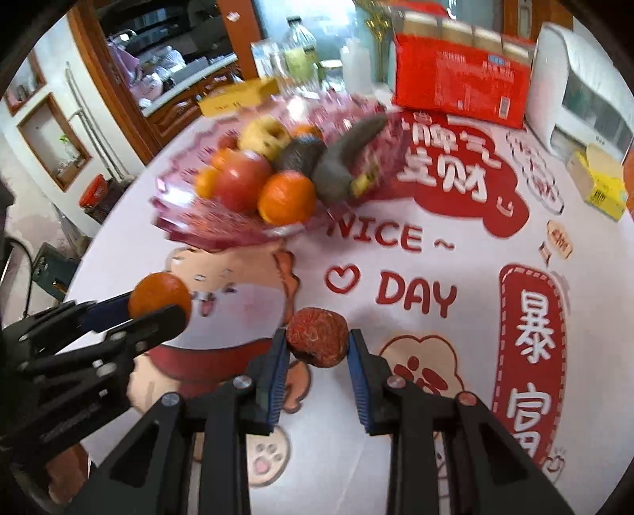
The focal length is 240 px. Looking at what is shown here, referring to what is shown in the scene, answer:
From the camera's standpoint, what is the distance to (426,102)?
0.317 metres

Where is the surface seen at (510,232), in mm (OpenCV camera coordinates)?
(212, -45, 202)

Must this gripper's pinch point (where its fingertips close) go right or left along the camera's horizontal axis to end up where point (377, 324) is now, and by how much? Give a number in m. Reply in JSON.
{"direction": "right", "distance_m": 0.046}

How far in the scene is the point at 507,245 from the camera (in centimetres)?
19.6

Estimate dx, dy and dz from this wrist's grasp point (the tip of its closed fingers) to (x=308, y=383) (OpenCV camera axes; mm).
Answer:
(-8, 47, 40)

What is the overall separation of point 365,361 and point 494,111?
0.501 m

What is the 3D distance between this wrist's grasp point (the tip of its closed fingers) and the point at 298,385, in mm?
65

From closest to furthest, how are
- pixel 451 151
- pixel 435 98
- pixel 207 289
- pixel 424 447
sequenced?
pixel 424 447 → pixel 207 289 → pixel 451 151 → pixel 435 98

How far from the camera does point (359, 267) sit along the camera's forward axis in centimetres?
21.0

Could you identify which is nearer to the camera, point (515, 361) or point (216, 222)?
point (515, 361)

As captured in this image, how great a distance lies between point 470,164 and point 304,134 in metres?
0.224

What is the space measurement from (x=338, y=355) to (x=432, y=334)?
0.340ft

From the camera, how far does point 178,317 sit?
0.122 meters

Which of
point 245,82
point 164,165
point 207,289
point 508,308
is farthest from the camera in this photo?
point 245,82

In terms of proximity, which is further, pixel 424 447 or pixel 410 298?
pixel 410 298

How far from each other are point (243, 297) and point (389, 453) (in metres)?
0.180

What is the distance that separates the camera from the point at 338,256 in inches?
8.62

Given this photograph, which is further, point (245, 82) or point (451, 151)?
point (245, 82)

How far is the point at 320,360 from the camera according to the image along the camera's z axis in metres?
0.107

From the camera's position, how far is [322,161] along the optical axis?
201mm

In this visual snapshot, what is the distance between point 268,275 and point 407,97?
15.29 inches

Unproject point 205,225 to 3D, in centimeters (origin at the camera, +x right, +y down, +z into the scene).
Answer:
(-10.8, -4.5, 21.1)

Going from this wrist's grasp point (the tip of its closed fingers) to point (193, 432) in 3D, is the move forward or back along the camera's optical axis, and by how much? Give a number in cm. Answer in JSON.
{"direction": "back", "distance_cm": 6.7}

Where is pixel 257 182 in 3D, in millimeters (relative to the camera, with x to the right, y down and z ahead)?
(-57, -85, 213)

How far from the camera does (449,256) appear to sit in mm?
201

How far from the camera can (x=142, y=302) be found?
0.373 ft

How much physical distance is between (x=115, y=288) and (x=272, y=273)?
0.798 feet
